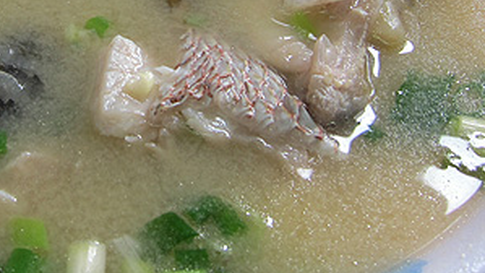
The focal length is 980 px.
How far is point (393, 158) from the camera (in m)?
0.288
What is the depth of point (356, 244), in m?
0.264
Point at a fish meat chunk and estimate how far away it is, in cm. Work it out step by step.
Pixel: (239, 101)
Edge pixels: (174, 70), (341, 151)
Size in the image = sqrt((341 - 174)^2 + (151 - 70)^2) = 186 px
Actual size: about 5.5 cm
Distance from the camera = focal length * actual size / size in the image = 980 * 5.5 / 186 = 29.0 cm
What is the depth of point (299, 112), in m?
0.294
